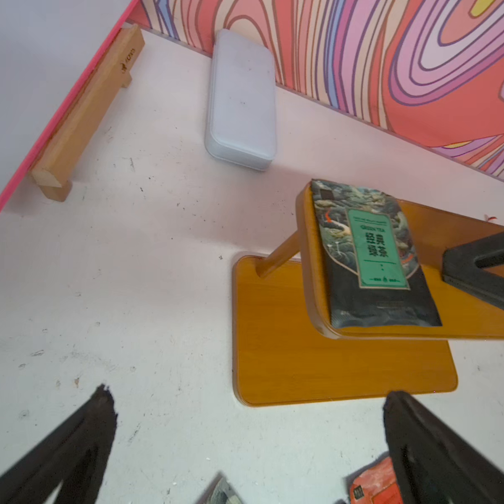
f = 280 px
**The orange-red tea bag at pixel (370, 484): does the gripper go up or down in its camera picture to point straight at it?**
down

**Lateral offset, tool tip to the orange-red tea bag at pixel (370, 484) in inches? Use signs: + is right.**
4.5

**How far must the jaws travel forward to reach the level of the orange-red tea bag at pixel (370, 484) in inches?**
3.2

